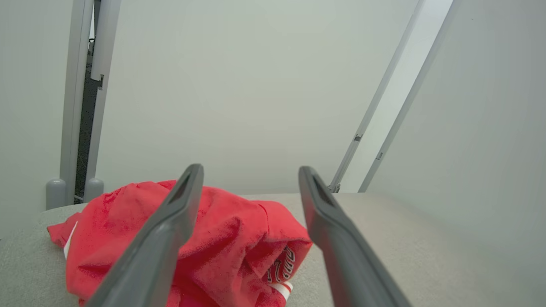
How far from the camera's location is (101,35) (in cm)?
46.6

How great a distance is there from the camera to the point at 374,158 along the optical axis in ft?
3.607

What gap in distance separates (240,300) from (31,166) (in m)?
0.596

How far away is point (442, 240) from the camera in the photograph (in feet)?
2.101

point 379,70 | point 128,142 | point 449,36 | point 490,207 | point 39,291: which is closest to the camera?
point 39,291

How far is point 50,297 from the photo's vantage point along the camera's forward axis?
208 millimetres

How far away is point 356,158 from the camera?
1.173 meters

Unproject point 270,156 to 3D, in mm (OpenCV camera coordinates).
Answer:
(-14, 11, 915)

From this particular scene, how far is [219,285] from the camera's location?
0.516ft

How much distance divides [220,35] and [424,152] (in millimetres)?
819

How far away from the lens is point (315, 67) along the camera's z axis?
0.851 meters

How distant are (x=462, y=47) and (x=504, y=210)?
1.792 feet

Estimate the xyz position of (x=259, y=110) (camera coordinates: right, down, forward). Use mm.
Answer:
(-48, -138, 789)

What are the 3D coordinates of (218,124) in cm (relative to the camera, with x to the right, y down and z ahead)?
(-16.5, -8.5, 72.3)

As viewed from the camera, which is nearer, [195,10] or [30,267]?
[30,267]

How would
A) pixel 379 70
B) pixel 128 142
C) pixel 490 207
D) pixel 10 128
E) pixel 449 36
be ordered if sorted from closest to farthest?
pixel 10 128 → pixel 128 142 → pixel 490 207 → pixel 449 36 → pixel 379 70

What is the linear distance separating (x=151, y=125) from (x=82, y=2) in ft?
0.932

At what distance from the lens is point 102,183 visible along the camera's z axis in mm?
584

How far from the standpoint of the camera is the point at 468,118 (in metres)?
0.834

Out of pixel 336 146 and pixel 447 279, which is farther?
pixel 336 146

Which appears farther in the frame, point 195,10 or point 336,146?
point 336,146

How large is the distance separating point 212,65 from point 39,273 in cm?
55.0

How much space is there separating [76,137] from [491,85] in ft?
3.848
